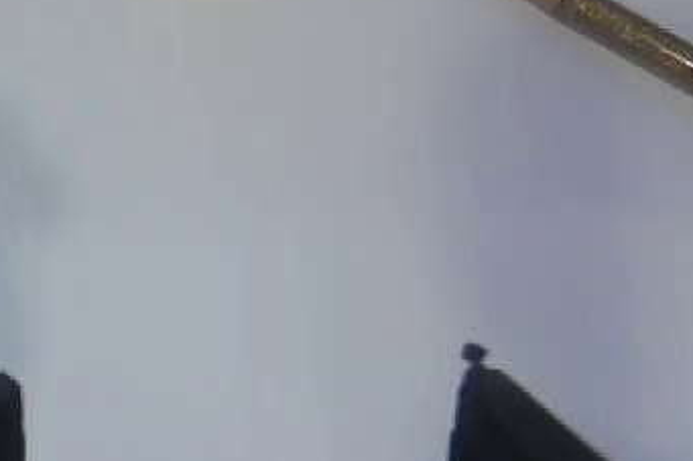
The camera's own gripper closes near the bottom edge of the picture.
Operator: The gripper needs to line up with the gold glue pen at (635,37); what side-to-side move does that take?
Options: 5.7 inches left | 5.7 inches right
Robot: 5.7 inches right
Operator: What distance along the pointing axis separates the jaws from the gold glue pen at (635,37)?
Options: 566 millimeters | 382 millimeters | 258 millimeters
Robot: 258 millimeters
